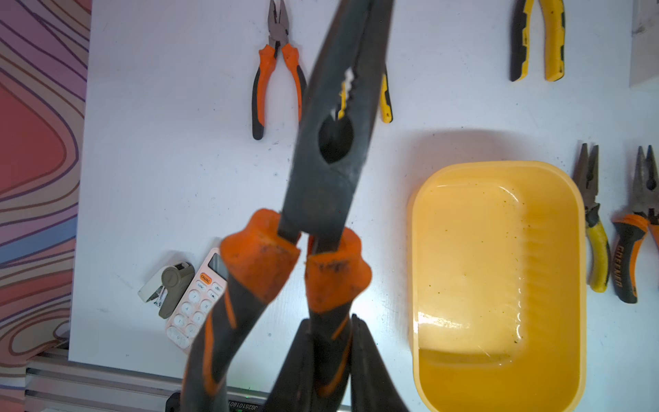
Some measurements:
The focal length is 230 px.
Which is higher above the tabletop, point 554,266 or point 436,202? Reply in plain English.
Point 554,266 is higher.
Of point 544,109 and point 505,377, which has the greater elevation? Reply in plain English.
Point 505,377 is higher.
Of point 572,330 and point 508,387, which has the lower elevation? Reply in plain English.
Point 508,387 is lower.
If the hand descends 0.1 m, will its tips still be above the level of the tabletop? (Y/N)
Y
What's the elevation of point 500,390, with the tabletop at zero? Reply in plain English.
It's 0.032 m up.
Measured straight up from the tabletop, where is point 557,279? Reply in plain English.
Its height is 0.040 m.
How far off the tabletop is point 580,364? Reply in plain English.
It's 0.063 m up.
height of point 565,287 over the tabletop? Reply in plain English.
It's 0.048 m up.
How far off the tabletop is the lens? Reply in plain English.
The camera is at 0.297 m.
